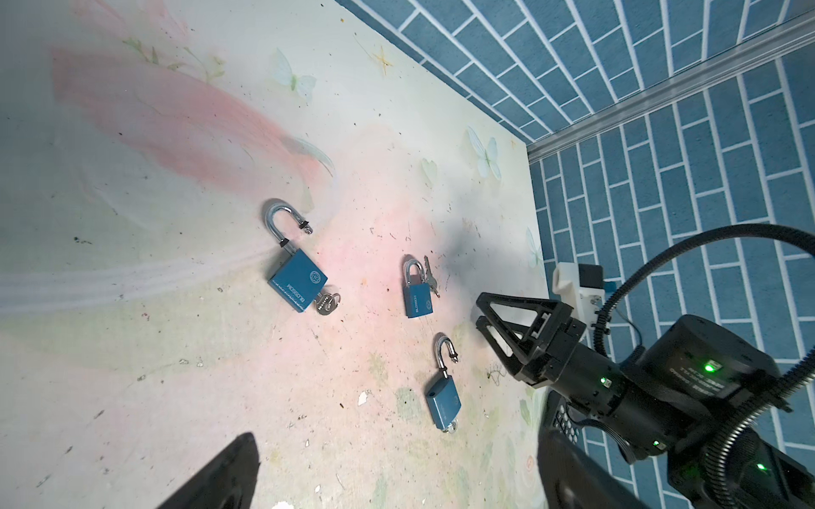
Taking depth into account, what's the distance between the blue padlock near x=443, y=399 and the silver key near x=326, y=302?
It's about 178 mm.
